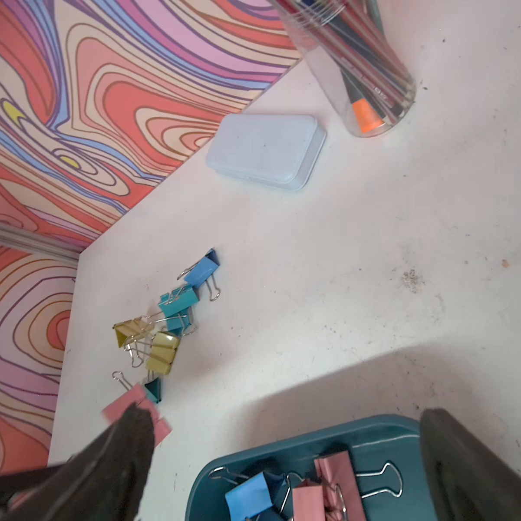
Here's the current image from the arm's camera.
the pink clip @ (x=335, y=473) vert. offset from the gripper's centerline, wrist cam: 0.16 meters down
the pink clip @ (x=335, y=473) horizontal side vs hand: right
